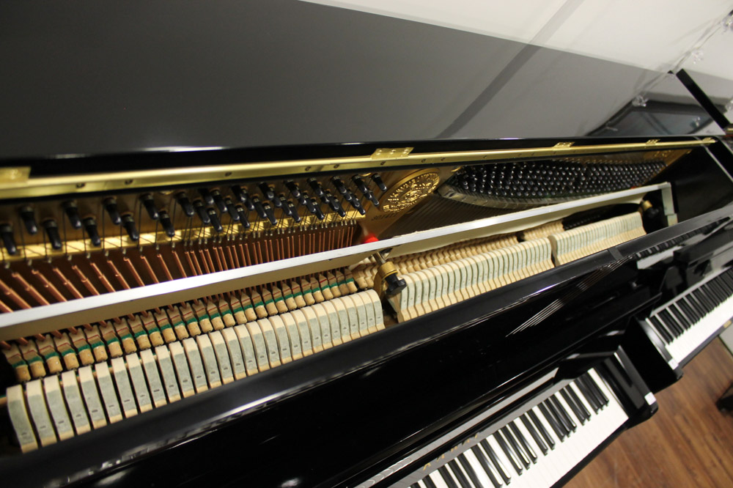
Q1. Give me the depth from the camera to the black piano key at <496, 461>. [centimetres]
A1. around 77 centimetres

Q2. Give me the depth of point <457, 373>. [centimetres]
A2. around 72 centimetres

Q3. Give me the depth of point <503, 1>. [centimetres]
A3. around 90 centimetres

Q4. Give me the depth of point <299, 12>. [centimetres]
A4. around 67 centimetres

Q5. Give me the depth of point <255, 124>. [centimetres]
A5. around 53 centimetres

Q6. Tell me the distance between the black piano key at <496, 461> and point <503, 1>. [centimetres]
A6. around 82 centimetres

